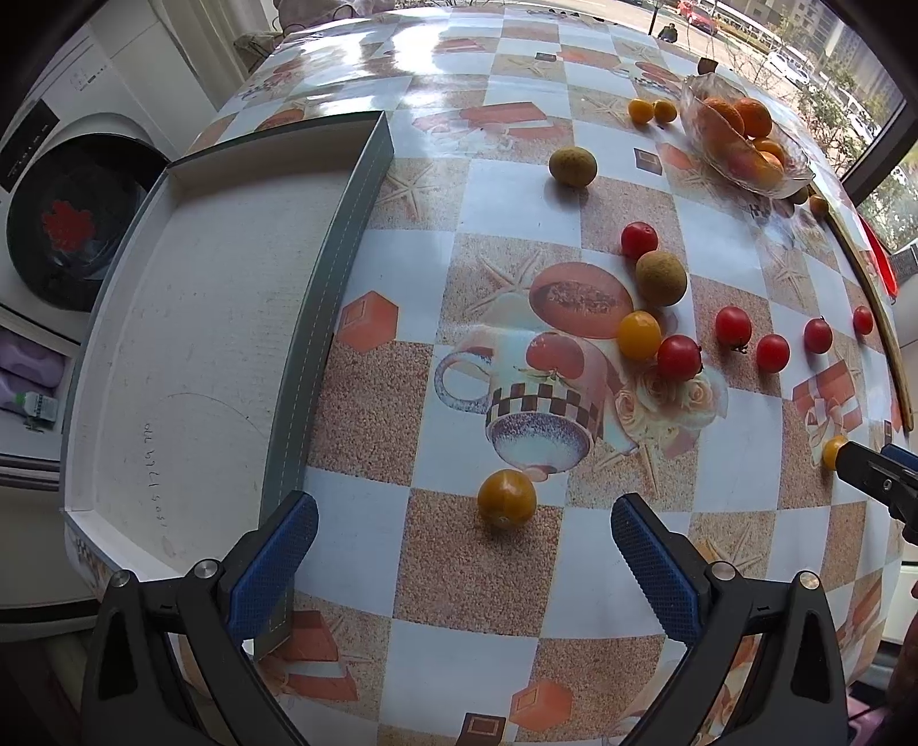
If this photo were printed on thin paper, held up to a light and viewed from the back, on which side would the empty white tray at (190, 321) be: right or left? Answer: right
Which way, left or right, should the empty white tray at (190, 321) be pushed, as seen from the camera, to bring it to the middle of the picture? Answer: right
